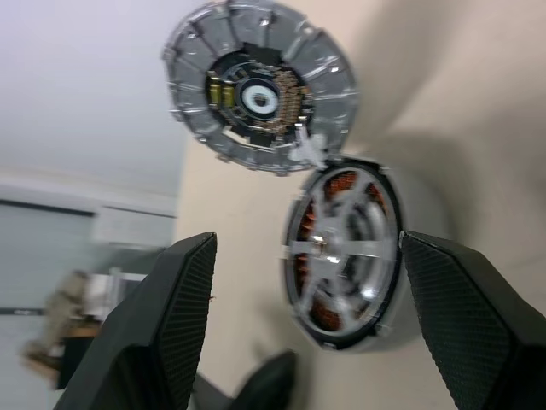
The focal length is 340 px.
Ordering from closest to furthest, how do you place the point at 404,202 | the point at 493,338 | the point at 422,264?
the point at 493,338
the point at 422,264
the point at 404,202

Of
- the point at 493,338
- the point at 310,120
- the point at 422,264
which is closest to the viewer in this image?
the point at 493,338

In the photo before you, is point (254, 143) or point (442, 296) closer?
point (442, 296)

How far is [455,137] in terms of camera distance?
14.3 cm

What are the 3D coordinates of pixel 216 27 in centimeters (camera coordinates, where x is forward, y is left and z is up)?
(13.0, 2.0, 7.0)

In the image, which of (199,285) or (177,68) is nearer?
(199,285)

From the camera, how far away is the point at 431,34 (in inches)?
6.39

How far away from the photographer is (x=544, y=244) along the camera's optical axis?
10.7 cm

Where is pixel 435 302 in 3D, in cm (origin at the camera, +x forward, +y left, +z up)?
(8.3, -4.1, -2.4)

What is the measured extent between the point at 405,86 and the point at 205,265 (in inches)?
5.66

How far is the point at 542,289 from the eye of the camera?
105 mm

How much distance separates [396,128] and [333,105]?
0.152 ft

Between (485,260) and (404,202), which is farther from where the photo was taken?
(404,202)

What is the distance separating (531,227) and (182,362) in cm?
11.7

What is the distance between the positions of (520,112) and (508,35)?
3.3cm

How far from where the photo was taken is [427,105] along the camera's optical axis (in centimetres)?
15.9

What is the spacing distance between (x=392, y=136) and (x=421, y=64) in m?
0.037

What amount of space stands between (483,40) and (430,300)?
0.116 meters

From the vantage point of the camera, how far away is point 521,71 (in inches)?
4.81

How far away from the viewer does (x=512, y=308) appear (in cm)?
6.2

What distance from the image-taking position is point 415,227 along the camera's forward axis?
0.417ft

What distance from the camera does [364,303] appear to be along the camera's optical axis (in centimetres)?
14.3

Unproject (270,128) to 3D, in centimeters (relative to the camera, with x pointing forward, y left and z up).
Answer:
(17.5, -0.1, 4.0)
